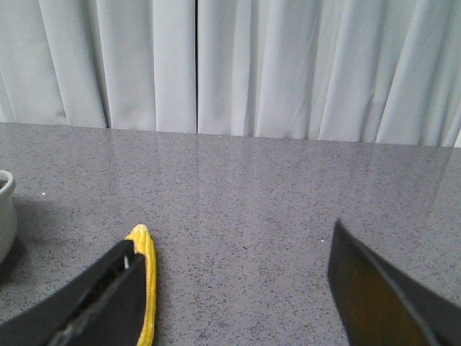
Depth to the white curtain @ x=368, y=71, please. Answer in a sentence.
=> It's about 27.5 in away.
